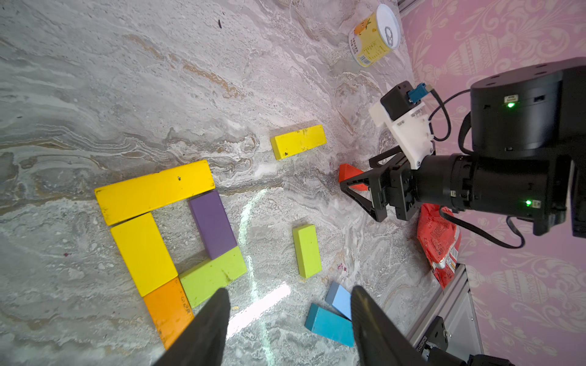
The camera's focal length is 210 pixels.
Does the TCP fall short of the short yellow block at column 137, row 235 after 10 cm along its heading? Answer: No
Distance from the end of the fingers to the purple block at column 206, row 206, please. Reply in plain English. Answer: 14.3 cm from the fingertips.
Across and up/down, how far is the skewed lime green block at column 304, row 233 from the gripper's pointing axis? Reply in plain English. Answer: It's 1.8 cm to the right and 9.4 cm down in the gripper's frame.
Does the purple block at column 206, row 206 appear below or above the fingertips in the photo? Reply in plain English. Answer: In the photo, the purple block at column 206, row 206 is above the fingertips.
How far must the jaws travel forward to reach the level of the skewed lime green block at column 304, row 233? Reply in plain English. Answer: Roughly 15.1 cm ahead of the tips.
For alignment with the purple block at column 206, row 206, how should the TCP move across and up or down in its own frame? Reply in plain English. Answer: To center the purple block at column 206, row 206 on the tool axis, the gripper moves 8.5 cm to the left and 2.8 cm down.
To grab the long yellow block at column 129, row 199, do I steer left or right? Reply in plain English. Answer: Left, I think.
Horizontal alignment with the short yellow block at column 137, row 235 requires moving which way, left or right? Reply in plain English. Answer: I'm going with left.
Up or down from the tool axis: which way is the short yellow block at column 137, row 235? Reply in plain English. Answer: In the gripper's frame, pointing straight at the short yellow block at column 137, row 235 requires the gripper to move down.
